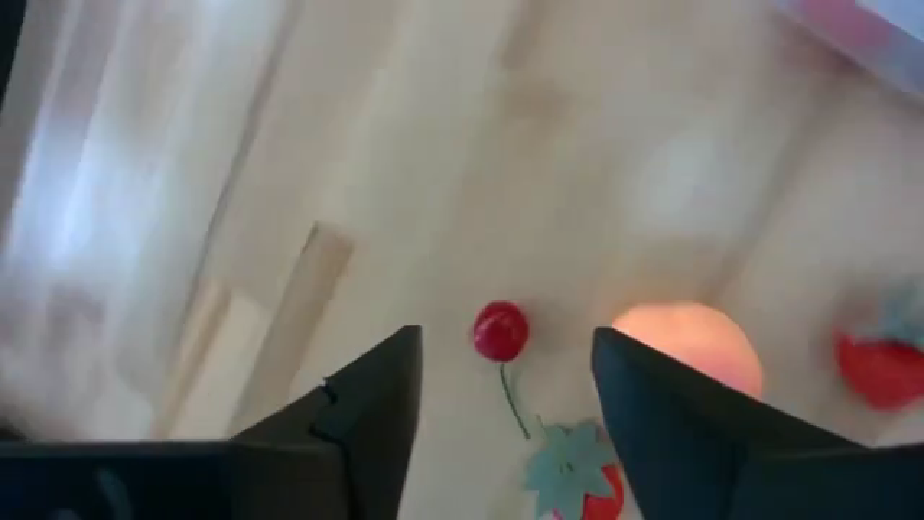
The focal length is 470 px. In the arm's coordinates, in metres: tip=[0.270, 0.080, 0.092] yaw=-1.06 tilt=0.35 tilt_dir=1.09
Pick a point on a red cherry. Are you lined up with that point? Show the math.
Red cherry: at (500, 331)
Where the gripper would land: (533, 295)
Error right in the picture ≈ -0.012 m
Error up in the picture ≈ -0.012 m
Picture right, in the arm's axes = (cos(yaw), sin(yaw)) = (cos(-1.06), sin(-1.06)) = (0.489, -0.872)
Picture up, in the arm's axes = (-sin(yaw), cos(yaw)) = (0.872, 0.489)
Move = error right × picture right + error up × picture up = -0.012 × (0.489, -0.872) + (-0.012) × (0.872, 0.489) = (-0.016, 0.005) m
Target = tip + move = (0.270, 0.080) + (-0.016, 0.005) = (0.254, 0.085) m
Length of the move = √((-0.016)² + 0.005²) = 0.017 m
Lined up (within 0.02 m)? 0.017 < 0.02, so yes
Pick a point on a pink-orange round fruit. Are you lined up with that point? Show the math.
Pink-orange round fruit: at (690, 347)
Where the gripper would land: (533, 295)
Error right in the picture ≈ 0.055 m
Error up in the picture ≈ -0.011 m
Picture right, in the arm's axes = (cos(yaw), sin(yaw)) = (cos(-1.06), sin(-1.06)) = (0.489, -0.872)
Picture up, in the arm's axes = (-sin(yaw), cos(yaw)) = (0.872, 0.489)
Move = error right × picture right + error up × picture up = 0.055 × (0.489, -0.872) + (-0.011) × (0.872, 0.489) = (0.017, -0.053) m
Target = tip + move = (0.270, 0.080) + (0.017, -0.053) = (0.287, 0.027) m
Length of the move = √(0.017² + (-0.053)²) = 0.056 m
Lined up (within 0.02 m)? 0.056 ≥ 0.02, so no
